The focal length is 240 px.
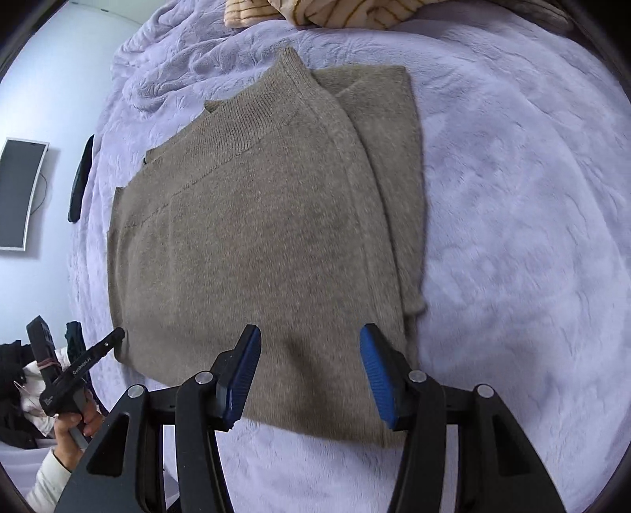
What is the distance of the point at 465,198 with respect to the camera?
0.346 feet

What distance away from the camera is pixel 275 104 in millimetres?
145

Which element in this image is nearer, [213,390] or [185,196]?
[213,390]

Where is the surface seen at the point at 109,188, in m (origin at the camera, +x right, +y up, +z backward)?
(-0.382, 0.153, -0.322)

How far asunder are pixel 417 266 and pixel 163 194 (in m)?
0.243

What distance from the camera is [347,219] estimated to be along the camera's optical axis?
4.84 inches

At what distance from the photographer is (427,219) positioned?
11.5 centimetres

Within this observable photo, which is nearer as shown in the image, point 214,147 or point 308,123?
point 308,123

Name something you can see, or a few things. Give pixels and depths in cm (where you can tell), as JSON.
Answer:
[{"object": "screen", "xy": [19, 193]}, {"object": "lilac plush blanket", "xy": [512, 197], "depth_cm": 9.2}, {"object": "olive-brown knit sweater", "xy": [256, 236], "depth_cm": 14.8}, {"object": "cream striped garment", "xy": [335, 12]}]

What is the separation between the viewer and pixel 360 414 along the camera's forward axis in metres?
0.116

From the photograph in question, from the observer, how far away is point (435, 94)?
0.342 feet

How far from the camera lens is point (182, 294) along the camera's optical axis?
0.185 metres

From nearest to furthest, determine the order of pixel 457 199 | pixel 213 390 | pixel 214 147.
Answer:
pixel 213 390, pixel 457 199, pixel 214 147

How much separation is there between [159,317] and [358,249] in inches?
8.07

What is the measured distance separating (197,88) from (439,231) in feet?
1.018

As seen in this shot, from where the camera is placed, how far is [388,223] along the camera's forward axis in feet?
0.378

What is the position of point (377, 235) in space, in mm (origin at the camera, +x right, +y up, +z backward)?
(33, 16, -115)

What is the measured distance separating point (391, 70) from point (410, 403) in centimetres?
17.4
